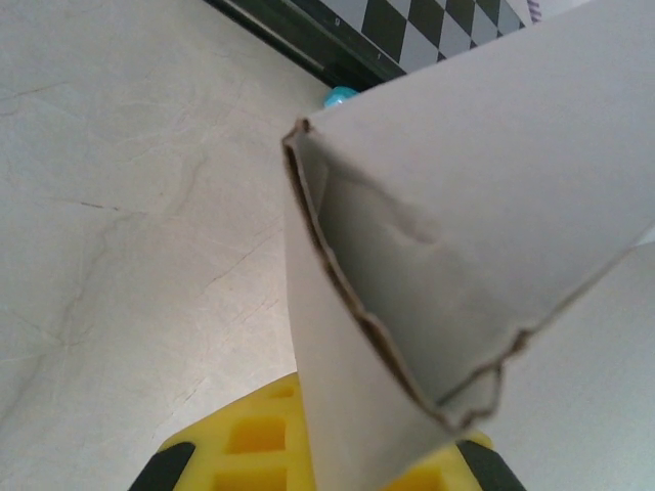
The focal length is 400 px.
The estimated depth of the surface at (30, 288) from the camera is 0.183 m.
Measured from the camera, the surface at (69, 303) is 0.192 m away.
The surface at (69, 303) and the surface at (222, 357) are 0.087 m apart.
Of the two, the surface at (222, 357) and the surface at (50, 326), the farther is the surface at (222, 357).
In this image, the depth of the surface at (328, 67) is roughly 0.289 m.
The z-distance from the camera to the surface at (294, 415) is 0.071 m.
